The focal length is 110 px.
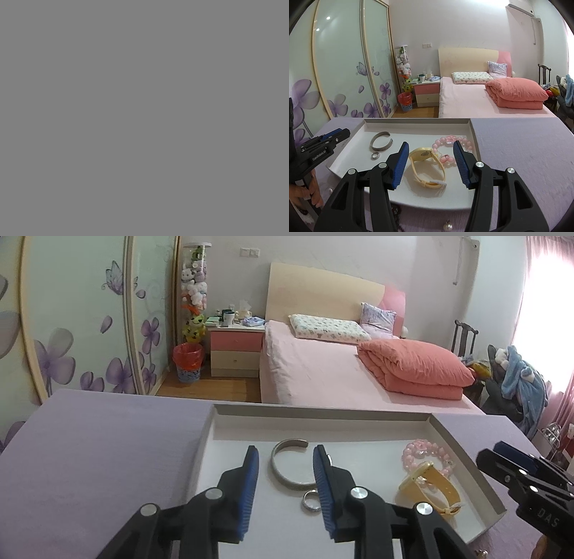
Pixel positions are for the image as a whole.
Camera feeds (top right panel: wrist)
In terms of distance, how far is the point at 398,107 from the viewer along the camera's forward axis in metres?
2.147

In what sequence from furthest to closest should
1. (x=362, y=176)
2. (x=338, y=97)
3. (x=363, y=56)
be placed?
(x=363, y=56) → (x=338, y=97) → (x=362, y=176)

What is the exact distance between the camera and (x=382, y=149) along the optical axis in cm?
24.1

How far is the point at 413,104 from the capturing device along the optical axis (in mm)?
2153

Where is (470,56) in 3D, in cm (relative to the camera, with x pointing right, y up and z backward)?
(72.8, 110.4, -172.1)

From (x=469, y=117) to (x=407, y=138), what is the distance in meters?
0.717

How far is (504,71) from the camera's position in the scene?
1.618 meters

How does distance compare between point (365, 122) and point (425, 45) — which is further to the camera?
point (425, 45)

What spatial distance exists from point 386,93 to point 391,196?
6.009 ft

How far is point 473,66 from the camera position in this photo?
5.923 ft

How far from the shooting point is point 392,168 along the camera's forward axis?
0.073 meters

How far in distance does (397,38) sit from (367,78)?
115.1cm

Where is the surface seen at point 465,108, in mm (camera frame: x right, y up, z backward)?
(323, 65, -991)

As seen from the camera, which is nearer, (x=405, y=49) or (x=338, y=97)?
(x=338, y=97)

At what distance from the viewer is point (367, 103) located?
4.201 feet

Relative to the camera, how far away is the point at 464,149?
0.722ft

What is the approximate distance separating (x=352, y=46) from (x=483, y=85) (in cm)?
186.9
